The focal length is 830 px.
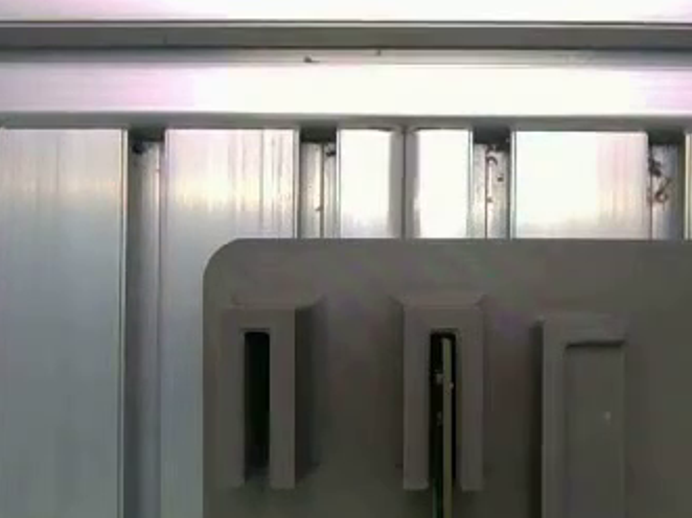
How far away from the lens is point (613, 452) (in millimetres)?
168

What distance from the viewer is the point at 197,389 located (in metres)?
0.192

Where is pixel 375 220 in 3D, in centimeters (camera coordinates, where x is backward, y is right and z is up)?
(-19.1, 0.7, 0.9)

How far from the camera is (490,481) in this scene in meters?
0.178

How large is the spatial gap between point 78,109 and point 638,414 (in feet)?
0.474

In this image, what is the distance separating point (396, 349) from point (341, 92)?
0.199 feet

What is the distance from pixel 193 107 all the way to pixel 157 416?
0.072 meters

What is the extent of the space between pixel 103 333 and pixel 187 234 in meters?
0.030

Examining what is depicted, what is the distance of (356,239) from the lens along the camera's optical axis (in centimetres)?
18.3

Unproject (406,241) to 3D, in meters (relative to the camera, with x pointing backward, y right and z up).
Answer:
(-0.182, 0.013, 0.004)

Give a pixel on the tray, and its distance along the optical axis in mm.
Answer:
(665,299), 176 mm

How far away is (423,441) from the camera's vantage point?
160 millimetres

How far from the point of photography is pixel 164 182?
0.196 metres

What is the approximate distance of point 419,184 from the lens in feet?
0.627

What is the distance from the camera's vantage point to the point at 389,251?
7.16 inches

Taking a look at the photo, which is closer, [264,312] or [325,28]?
[264,312]

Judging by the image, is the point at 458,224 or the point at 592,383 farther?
the point at 458,224
